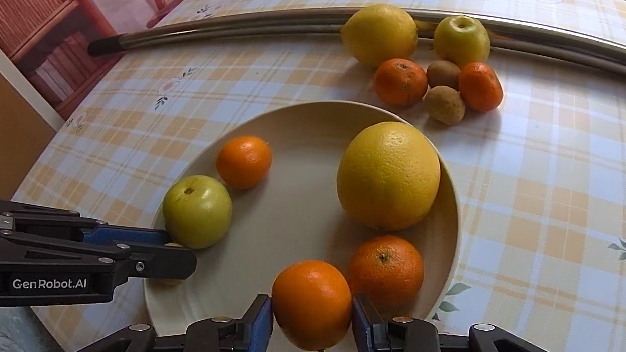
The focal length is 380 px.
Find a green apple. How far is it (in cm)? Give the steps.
Location: (197, 207)
Opposite edges: (197, 175), (197, 248)
Apparent span = 248 - 175 = 73 px
True span ≈ 4.6 cm
Distance from the camera = focal length × true span / apparent span = 380 × 4.6 / 73 = 23.9 cm
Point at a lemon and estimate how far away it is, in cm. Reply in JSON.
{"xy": [389, 169], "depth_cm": 18.2}
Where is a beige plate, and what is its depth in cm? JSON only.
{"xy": [292, 219], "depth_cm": 24.2}
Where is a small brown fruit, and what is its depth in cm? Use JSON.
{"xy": [442, 101], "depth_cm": 23.7}
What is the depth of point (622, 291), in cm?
15.4
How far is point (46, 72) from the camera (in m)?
0.587
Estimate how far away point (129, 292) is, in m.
0.259
